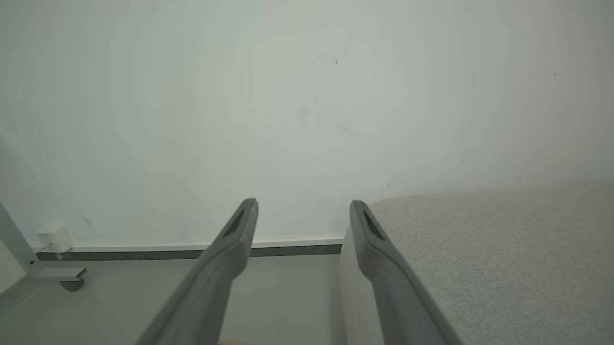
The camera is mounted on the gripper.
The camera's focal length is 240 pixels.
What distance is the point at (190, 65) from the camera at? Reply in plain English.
Approximately 22.7 inches.
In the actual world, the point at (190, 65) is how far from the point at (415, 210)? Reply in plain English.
Best guess: 24.2 inches.
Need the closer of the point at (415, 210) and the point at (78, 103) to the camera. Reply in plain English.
The point at (415, 210) sits closer.
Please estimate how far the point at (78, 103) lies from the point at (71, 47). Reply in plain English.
Looks like 5.7 inches.
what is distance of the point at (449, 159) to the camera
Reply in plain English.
About 26.0 inches.
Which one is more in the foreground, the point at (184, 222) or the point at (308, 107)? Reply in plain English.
The point at (308, 107) is closer.
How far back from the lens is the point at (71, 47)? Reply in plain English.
The depth is 22.2 inches.
